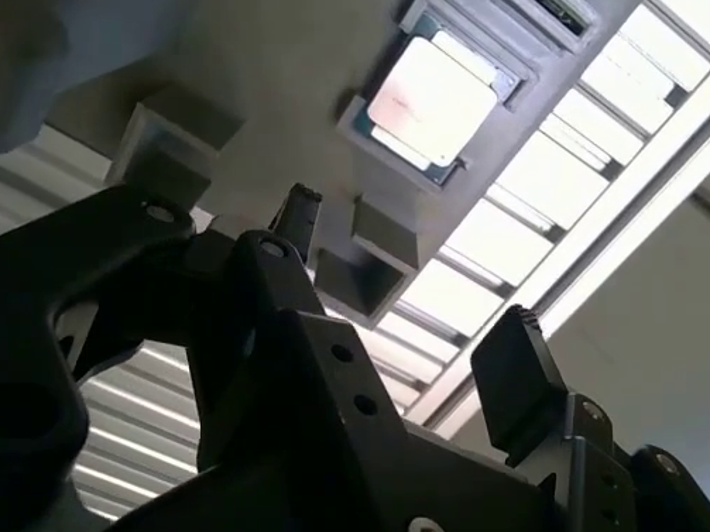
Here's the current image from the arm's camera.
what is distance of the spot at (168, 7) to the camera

That's 19.5 centimetres.

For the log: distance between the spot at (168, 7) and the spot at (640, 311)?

The distance is about 128.6 centimetres.

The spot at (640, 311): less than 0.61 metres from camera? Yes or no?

No

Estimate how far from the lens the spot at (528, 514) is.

Somewhere near 8.1 centimetres.

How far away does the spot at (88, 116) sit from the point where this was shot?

Roughly 25.1 centimetres.

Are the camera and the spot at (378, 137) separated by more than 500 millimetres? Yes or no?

No

